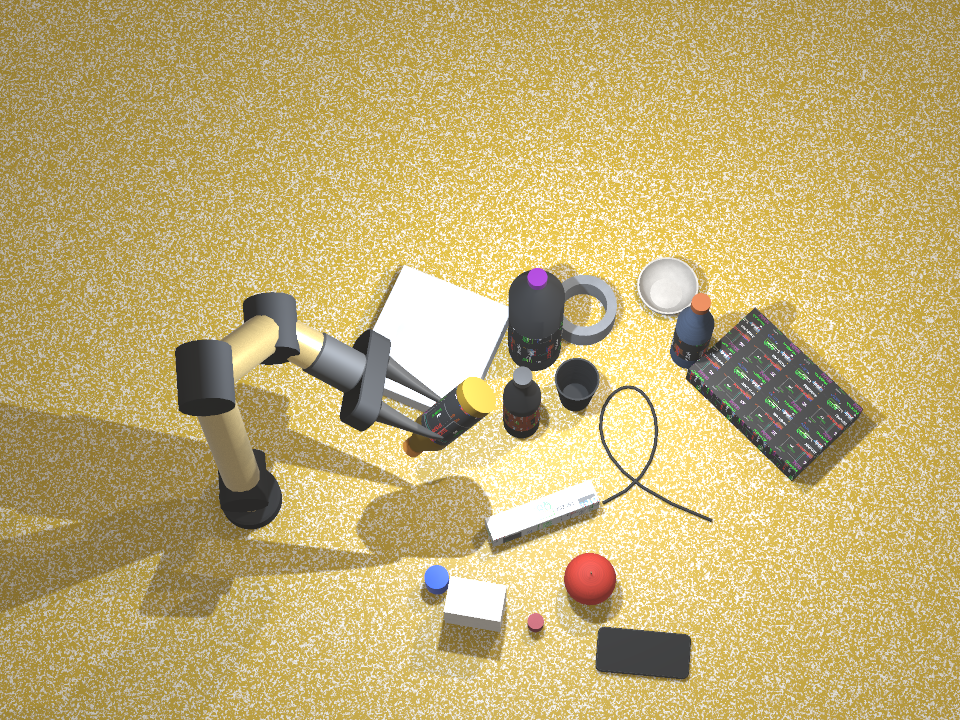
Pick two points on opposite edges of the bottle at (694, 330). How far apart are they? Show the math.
Real size ≈ 5.8 cm
Edge pixels: (675, 326), (711, 335)
Size in pixels = √((711 - 675)² + (335 - 326)²) = 37 px
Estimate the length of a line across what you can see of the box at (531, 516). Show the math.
Real size ≈ 18.3 cm
Edge pixels: (488, 532), (595, 493)
Size in pixels = √((595 - 488)² + (532 - 493)²) = 114 px
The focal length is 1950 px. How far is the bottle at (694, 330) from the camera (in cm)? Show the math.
Distance from the camera = focal length · real size / size in pixels = 1950 · 5.8 / 37 = 305.7 cm
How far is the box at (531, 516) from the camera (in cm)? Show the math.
Distance from the camera = focal length · real size / size in pixels = 1950 · 18.3 / 114 = 313.0 cm
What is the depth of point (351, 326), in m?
3.259
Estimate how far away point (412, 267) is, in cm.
329.3
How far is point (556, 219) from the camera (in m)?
3.319
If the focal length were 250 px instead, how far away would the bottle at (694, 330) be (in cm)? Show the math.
Distance from the camera = focal length · real size / size in pixels = 250 · 5.8 / 37 = 39.2 cm
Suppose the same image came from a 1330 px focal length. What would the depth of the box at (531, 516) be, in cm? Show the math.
Distance from the camera = focal length · real size / size in pixels = 1330 · 18.3 / 114 = 213.5 cm
